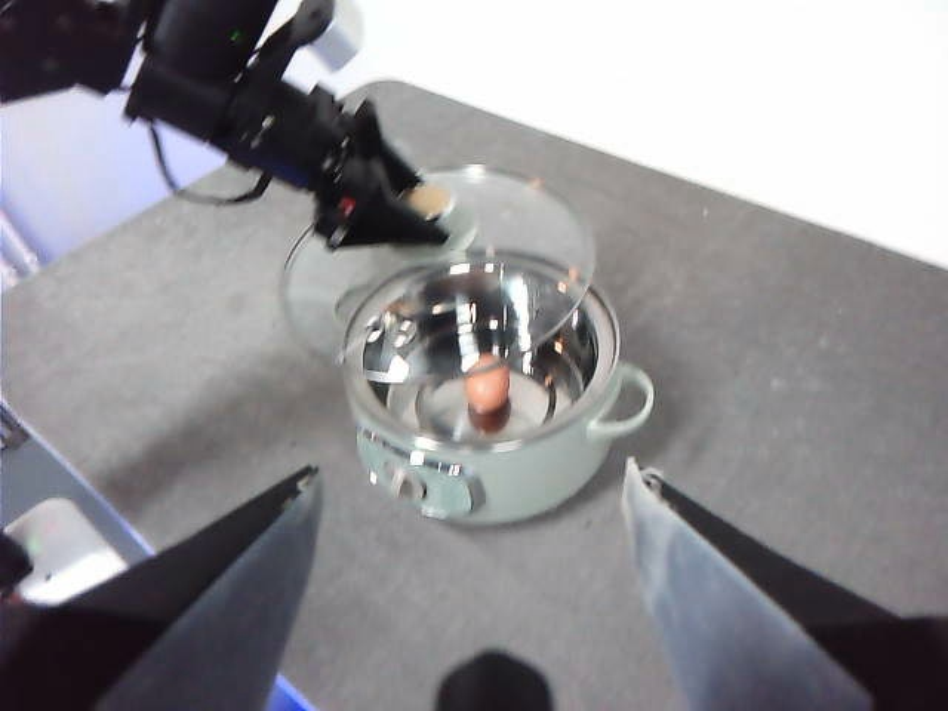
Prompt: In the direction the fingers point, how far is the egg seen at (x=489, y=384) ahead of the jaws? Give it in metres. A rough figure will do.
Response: Around 0.42 m

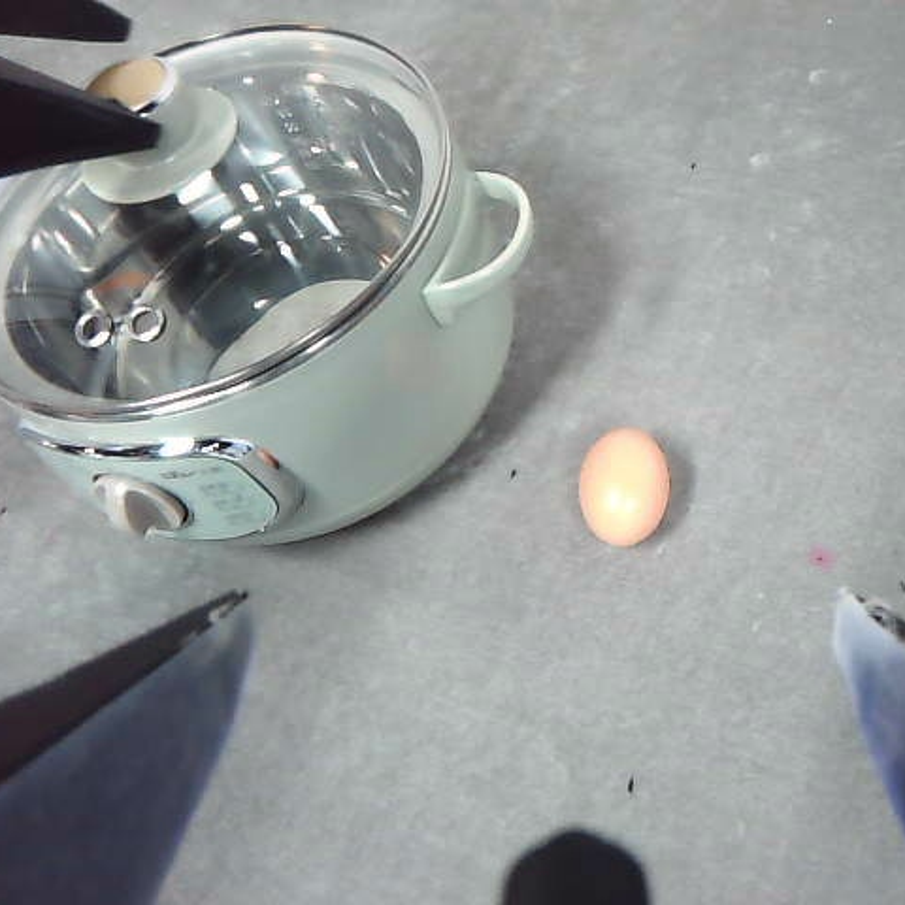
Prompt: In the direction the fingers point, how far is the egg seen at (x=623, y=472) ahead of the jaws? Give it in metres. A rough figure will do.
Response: Around 0.24 m

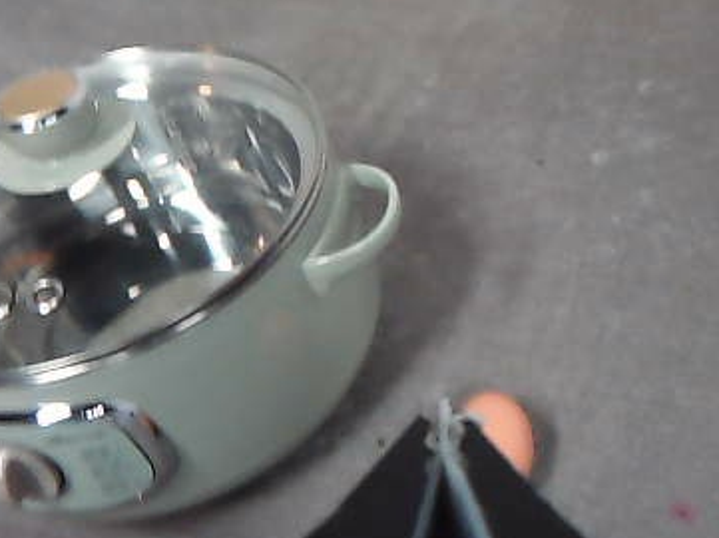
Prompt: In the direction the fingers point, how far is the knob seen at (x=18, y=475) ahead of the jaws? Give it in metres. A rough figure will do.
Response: Around 0.22 m

